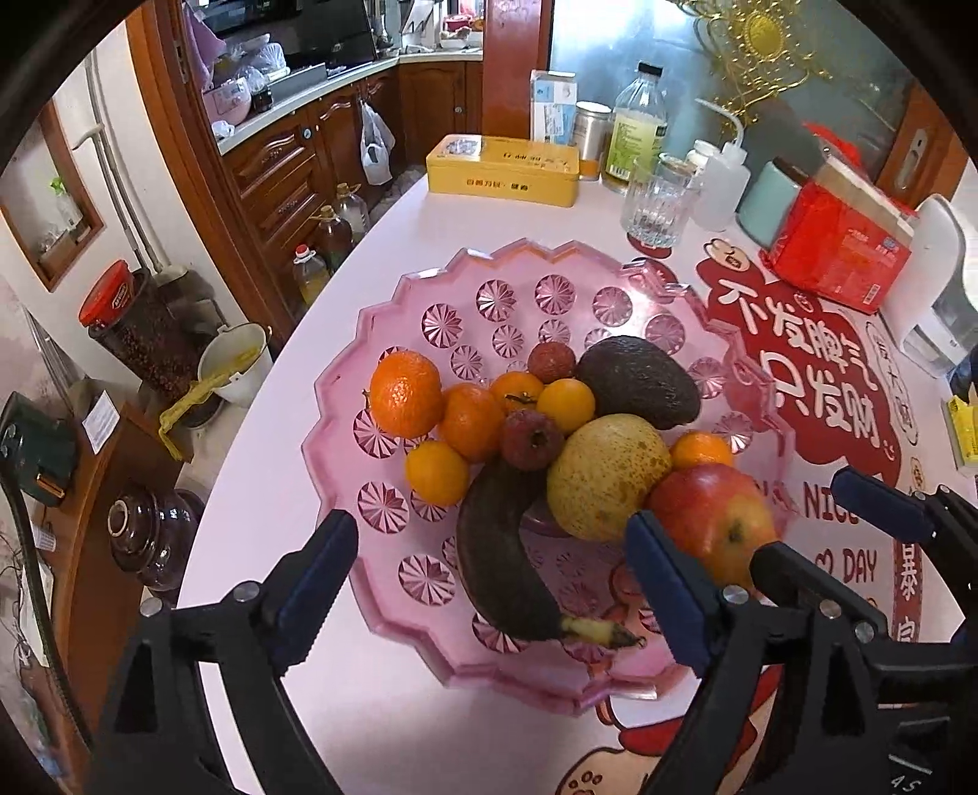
Question: Which would a lidar pulse from the camera bounce back from sooner: the bottle @ [640, 120] or the yellow fruit @ [436, 470]?
Answer: The yellow fruit.

Question: Which way do you tap the bottle @ [640, 120], right or left in this view, to close the gap between it and the yellow fruit @ [436, 470]?
Answer: Left.

Question: Would someone be mistaken to describe the yellow box @ [518, 169] as smaller than the yellow fruit @ [436, 470]?
Answer: Yes.

Question: If the items were listed from top to bottom as they appear in the image, would the bottle @ [640, 120] come before the yellow fruit @ [436, 470]?
Answer: Yes.

Question: For an arm entering from the right edge of the camera's view, which of the yellow fruit @ [436, 470] or the bottle @ [640, 120] is first in line?
Answer: The bottle.

